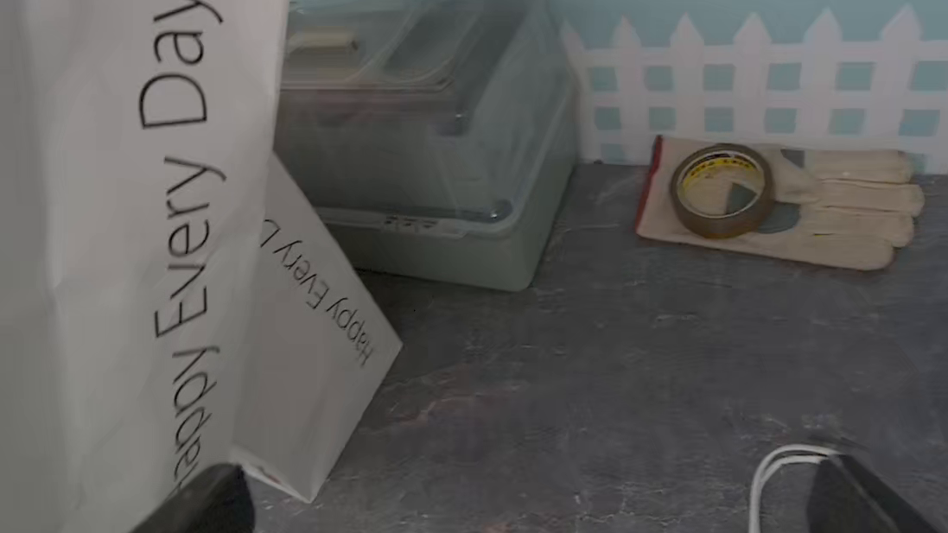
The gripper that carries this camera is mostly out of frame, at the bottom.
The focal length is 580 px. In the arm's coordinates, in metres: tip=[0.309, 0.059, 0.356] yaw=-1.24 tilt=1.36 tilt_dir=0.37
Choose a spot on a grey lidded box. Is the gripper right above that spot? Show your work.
Grey lidded box: at (426, 130)
Going straight down, the gripper lands: below the picture
Gap right in the picture ≈ -0.114 m
Gap up in the picture ≈ 0.343 m
Picture right, in the arm's axes = (cos(yaw), sin(yaw)) = (cos(-1.24), sin(-1.24)) = (0.325, -0.946)
Picture up, in the arm's axes = (-sin(yaw), cos(yaw)) = (0.946, 0.325)
Move = gap right × picture right + gap up × picture up = -0.114 × (0.325, -0.946) + 0.343 × (0.946, 0.325) = (0.287, 0.219) m
Goal = tip + move = (0.309, 0.059) + (0.287, 0.219) = (0.596, 0.278) m
Length of the move = √(0.287² + 0.219²) = 0.361 m
Lined up (within 0.02 m)? 0.361 ≥ 0.02, so no
